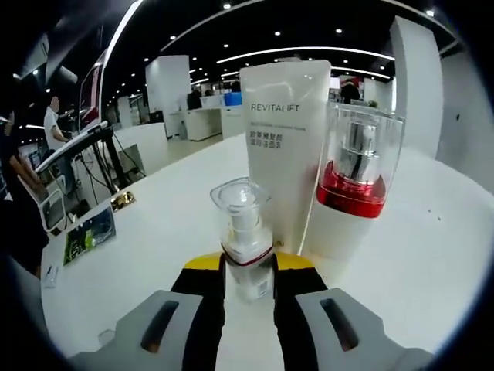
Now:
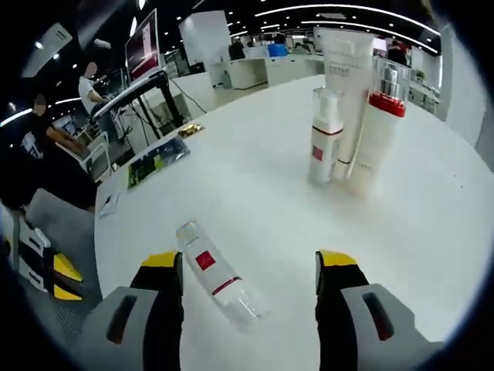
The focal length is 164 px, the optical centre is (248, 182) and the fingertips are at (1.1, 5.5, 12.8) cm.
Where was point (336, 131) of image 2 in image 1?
[254, 258]
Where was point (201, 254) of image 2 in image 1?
out of view
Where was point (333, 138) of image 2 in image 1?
[249, 267]
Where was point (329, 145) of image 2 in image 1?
[246, 273]
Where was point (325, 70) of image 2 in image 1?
[247, 138]
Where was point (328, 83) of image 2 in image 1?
[250, 161]
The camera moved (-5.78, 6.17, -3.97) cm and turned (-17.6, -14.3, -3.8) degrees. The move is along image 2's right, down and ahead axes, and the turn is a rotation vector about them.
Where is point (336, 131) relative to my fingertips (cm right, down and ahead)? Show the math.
Match in image 1: (254, 258)
Lens distortion: too large to triangulate
Estimated depth ~ 14.2 cm
Right of the camera ~ 8.8 cm
Down from the camera ~ -5.1 cm
From the fingertips = (right, down, depth) - fingertips = (8.8, -5.1, 14.2) - (1.1, 5.5, 12.8) = (7.7, -10.6, 1.4) cm
Is that point where the fingertips would close? no
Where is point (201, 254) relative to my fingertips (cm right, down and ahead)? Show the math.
Match in image 1: out of view, so can't triangulate
Estimated depth ~ 13.4 cm
Right of the camera ~ -4.3 cm
Down from the camera ~ 6.6 cm
From the fingertips = (right, down, depth) - fingertips = (-4.3, 6.6, 13.4) - (1.1, 5.5, 12.8) = (-5.4, 1.1, 0.6) cm
Is that point where the fingertips would close? no
